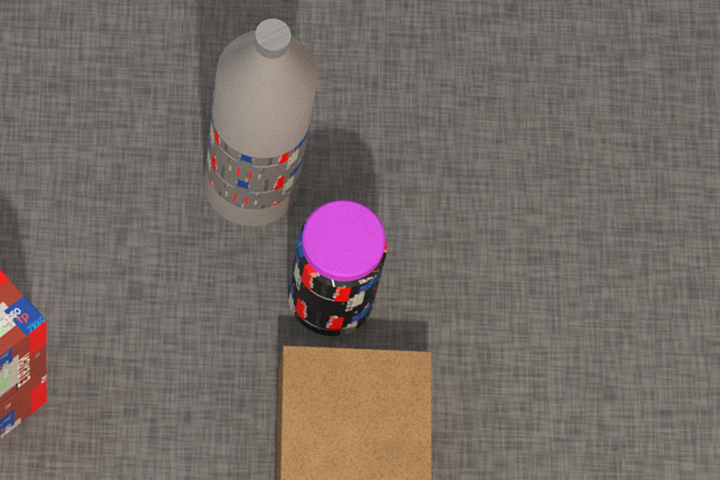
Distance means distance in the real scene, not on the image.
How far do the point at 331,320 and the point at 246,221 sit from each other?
138 millimetres

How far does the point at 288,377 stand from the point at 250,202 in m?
0.176

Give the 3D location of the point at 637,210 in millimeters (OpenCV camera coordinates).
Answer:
(262, -28, 2903)

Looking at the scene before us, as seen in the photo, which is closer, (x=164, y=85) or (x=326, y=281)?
(x=326, y=281)

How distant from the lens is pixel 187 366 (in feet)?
9.191

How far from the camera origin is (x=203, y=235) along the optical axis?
2.852m

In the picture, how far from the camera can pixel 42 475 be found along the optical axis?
2.749 metres

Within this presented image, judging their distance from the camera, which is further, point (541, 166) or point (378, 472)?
point (541, 166)

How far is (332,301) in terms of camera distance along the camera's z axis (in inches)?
107.87

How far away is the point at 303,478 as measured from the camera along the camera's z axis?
2.702 meters

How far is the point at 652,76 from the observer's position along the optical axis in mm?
2959

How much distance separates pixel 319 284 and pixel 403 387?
122 millimetres

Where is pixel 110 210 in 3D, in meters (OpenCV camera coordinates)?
(-0.231, -0.027, 2.854)

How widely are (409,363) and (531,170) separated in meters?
0.263

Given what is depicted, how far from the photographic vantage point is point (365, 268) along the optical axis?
269.7cm

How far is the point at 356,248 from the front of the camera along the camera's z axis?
270.3 cm

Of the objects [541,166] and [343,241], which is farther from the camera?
[541,166]
